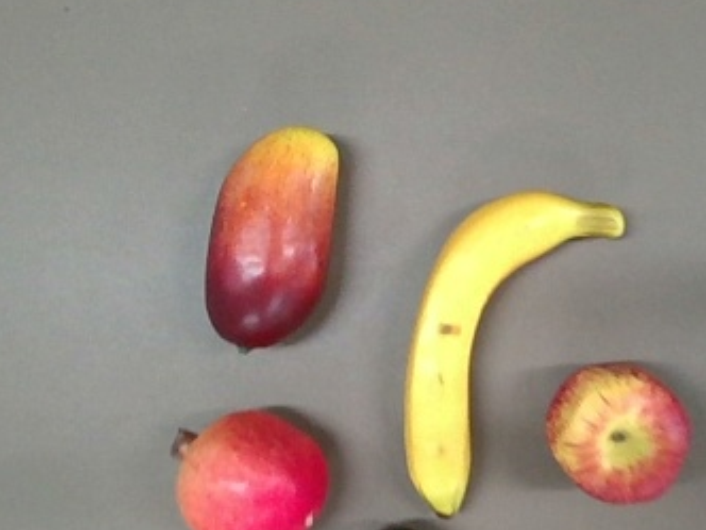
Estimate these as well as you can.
### How far is it from the surface at (69, 316) over to the surface at (390, 379)?
About 19.6 cm, straight-line.

### How far is it from the surface at (277, 303) over to the surface at (217, 111)?
About 12.7 cm, straight-line.

### How far is it from the surface at (356, 113) over to the surface at (32, 484)?
About 29.6 cm, straight-line.

### Is it the surface at (277, 303) or the surface at (32, 484) that's farther from the camera?
The surface at (32, 484).

### Where along the depth axis is the surface at (69, 316), counting from the camera?
Estimated at 50.8 cm.

